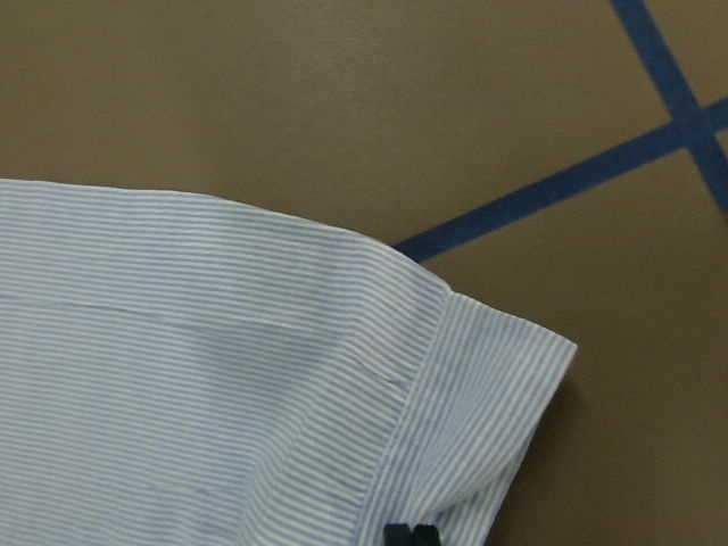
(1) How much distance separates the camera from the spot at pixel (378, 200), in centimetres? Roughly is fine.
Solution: about 20 cm
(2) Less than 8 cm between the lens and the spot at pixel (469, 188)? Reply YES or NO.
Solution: NO
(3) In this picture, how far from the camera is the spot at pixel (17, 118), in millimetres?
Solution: about 234 mm
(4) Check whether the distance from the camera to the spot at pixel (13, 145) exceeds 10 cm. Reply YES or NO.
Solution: YES
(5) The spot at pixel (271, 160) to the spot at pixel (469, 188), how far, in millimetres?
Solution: about 79 mm
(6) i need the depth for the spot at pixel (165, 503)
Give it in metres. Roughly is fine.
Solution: about 0.21 m
